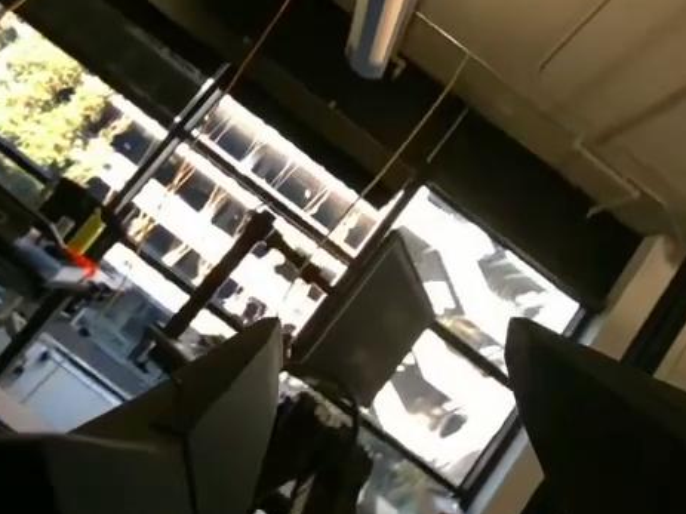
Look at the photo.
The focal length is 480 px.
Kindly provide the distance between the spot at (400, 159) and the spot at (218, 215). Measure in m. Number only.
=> 1.38
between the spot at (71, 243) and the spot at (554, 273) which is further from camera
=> spot at (554, 273)
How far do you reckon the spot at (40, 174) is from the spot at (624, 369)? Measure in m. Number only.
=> 4.05
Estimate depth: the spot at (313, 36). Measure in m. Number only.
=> 3.44
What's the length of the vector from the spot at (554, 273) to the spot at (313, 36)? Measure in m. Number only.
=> 2.45
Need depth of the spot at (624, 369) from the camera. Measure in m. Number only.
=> 0.08
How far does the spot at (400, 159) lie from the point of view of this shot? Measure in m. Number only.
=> 3.44
